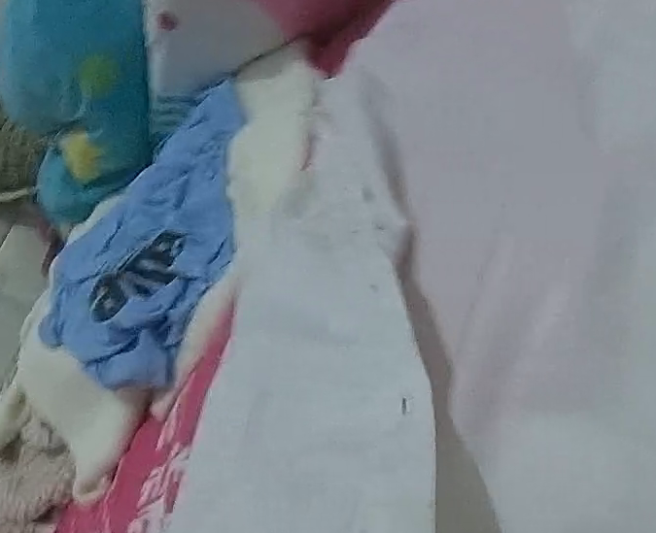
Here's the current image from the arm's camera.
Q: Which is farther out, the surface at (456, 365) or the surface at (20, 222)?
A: surface at (20, 222)
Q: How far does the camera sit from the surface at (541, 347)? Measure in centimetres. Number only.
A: 20
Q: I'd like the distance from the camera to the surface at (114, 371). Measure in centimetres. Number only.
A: 55
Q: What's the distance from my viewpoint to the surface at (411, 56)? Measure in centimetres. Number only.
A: 45
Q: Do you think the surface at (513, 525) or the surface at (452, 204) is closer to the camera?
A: surface at (513, 525)
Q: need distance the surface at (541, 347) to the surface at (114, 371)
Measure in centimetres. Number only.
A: 42
